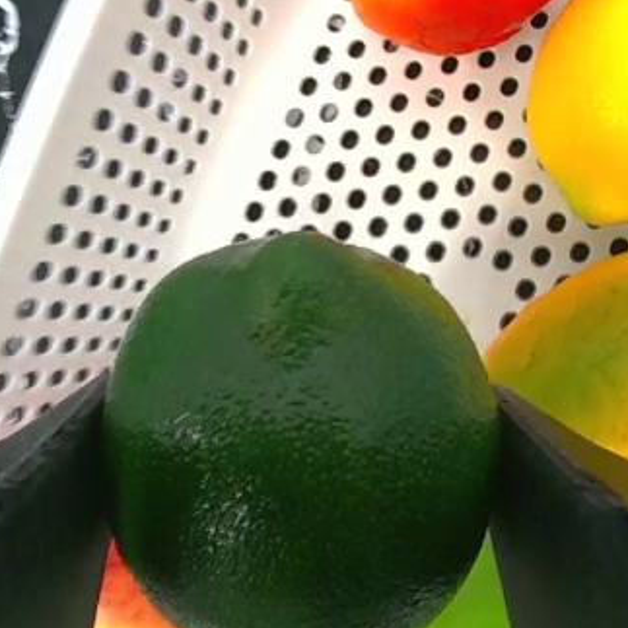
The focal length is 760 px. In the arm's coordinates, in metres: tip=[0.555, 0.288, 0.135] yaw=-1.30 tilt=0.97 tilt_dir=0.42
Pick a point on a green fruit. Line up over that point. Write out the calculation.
Green fruit: at (304, 424)
Where the gripper would land: (300, 401)
Error right in the picture ≈ 0.011 m
Error up in the picture ≈ -0.002 m
Picture right, in the arm's axes = (cos(yaw), sin(yaw)) = (cos(-1.30), sin(-1.30)) = (0.267, -0.964)
Picture up, in the arm's axes = (-sin(yaw), cos(yaw)) = (0.964, 0.267)
Move = error right × picture right + error up × picture up = 0.011 × (0.267, -0.964) + (-0.002) × (0.964, 0.267) = (0.001, -0.011) m
Target = tip + move = (0.555, 0.288) + (0.001, -0.011) = (0.556, 0.277) m
Distance to move = √(0.001² + (-0.011)²) = 0.011 m
Lined up already (within 0.02 m)? 0.011 < 0.02, so yes
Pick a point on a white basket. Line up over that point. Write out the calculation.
White basket: at (212, 104)
Where the gripper would land: (300, 401)
Error right in the picture ≈ -0.049 m
Error up in the picture ≈ 0.093 m
Picture right, in the arm's axes = (cos(yaw), sin(yaw)) = (cos(-1.30), sin(-1.30)) = (0.267, -0.964)
Picture up, in the arm's axes = (-sin(yaw), cos(yaw)) = (0.964, 0.267)
Move = error right × picture right + error up × picture up = -0.049 × (0.267, -0.964) + 0.093 × (0.964, 0.267) = (0.077, 0.072) m
Target = tip + move = (0.555, 0.288) + (0.077, 0.072) = (0.632, 0.360) m
Distance to move = √(0.077² + 0.072²) = 0.105 m
Lined up already (within 0.02 m)? 0.105 ≥ 0.02, so no
